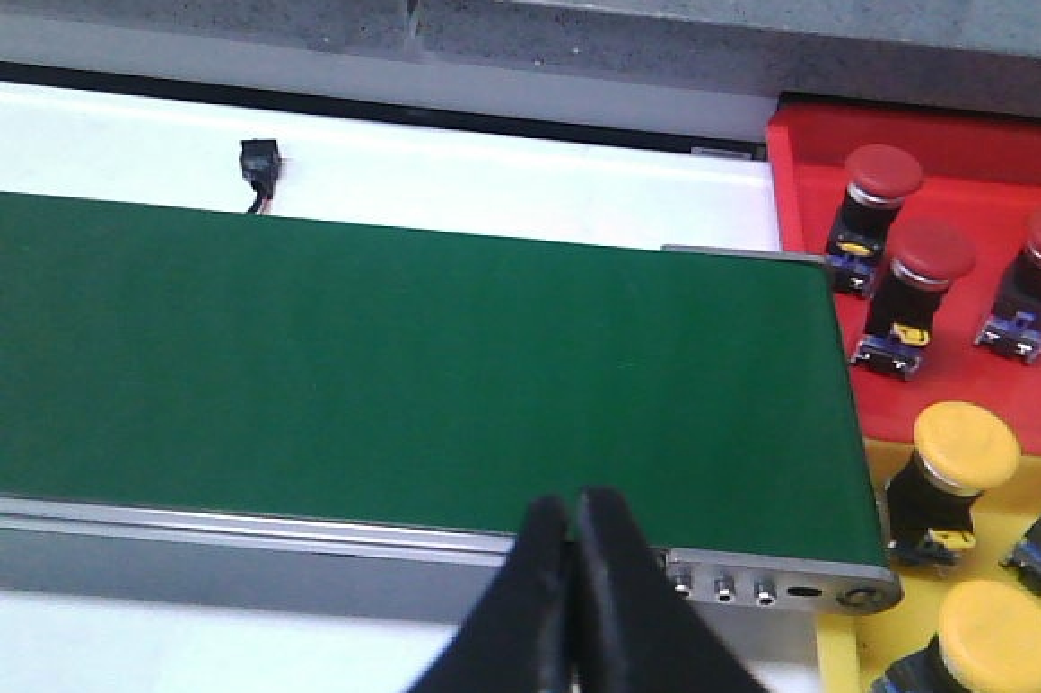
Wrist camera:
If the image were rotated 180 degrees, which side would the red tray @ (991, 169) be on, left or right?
Left
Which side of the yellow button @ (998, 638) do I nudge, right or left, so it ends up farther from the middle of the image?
Left
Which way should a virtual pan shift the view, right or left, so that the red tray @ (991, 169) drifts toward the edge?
Left
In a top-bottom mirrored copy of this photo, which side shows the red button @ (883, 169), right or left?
Right
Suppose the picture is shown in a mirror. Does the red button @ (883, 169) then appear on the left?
Yes
